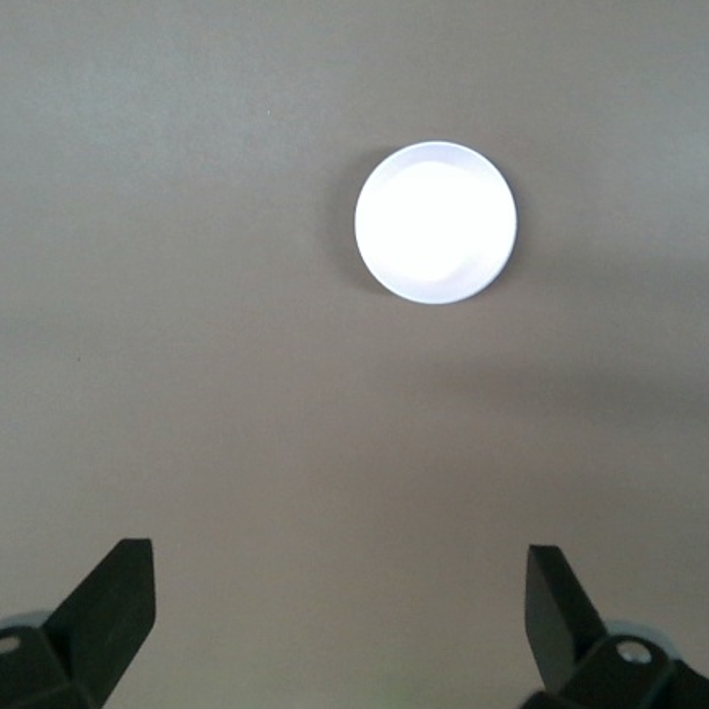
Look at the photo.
Estimate how far the round bowl at [436, 224] sits to the left or right of the gripper tips. Use a full sentence. -> The side-to-side move that centers the gripper on the round bowl at [436, 224] is 0.055 metres right.
Quick check: fingertips to the round bowl at [436, 224], along the approach axis, how far? Use a full sentence. -> The gripper's remaining advance to be level with the round bowl at [436, 224] is 0.357 metres.
Looking at the wrist camera feed, what's the up/down separation between the round bowl at [436, 224] and the gripper's pointing line? Use a full sentence. -> The up/down offset of the round bowl at [436, 224] from the tool axis, in the gripper's frame, is 0.126 metres up.
